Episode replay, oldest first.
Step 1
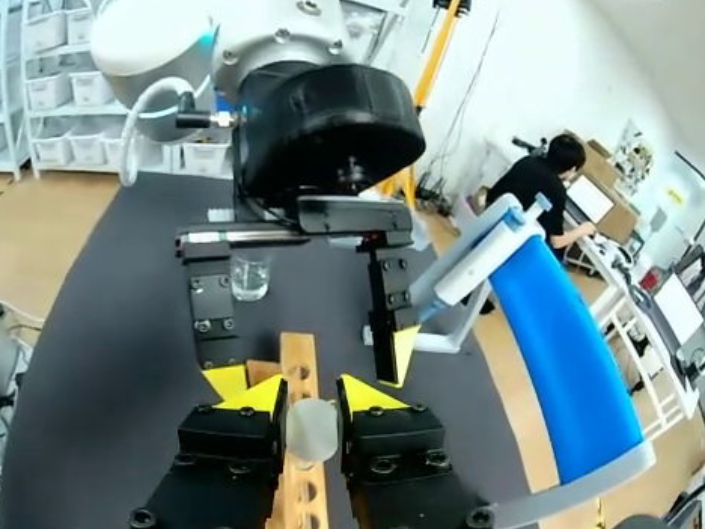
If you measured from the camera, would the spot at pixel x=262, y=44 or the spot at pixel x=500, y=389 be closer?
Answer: spot at pixel x=262, y=44
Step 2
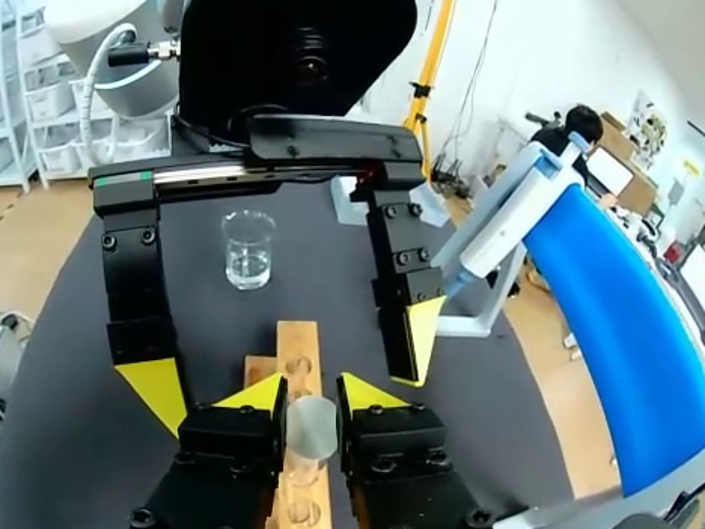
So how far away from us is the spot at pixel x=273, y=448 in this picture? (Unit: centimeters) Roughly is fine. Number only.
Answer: 7
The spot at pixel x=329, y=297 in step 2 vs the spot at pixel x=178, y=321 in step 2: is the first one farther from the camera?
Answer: Yep
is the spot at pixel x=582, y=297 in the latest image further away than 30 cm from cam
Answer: Nope
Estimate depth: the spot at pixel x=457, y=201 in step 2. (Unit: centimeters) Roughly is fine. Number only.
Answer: 247
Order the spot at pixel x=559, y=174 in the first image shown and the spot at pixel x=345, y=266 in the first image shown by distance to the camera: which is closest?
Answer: spot at pixel x=345, y=266 in the first image shown
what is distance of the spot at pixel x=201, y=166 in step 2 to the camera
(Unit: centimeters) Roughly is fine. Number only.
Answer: 10
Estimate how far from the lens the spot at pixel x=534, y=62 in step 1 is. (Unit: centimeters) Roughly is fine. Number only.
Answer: 203
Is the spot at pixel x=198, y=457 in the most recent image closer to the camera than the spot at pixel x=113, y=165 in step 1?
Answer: Yep
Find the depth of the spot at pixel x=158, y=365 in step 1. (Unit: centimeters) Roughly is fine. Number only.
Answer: 32
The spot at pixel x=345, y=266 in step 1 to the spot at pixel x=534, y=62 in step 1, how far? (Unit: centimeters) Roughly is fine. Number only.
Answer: 281
